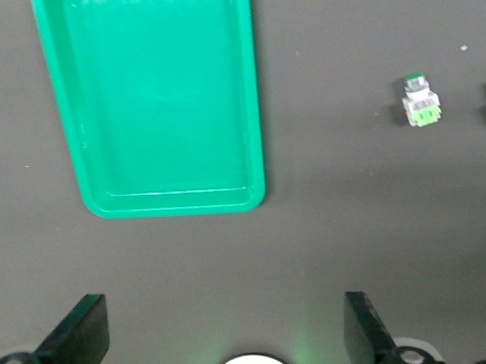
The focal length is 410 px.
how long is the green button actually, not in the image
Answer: 0.064 m
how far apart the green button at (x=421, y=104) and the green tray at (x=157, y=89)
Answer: 0.344 m
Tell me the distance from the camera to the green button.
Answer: 0.513 m
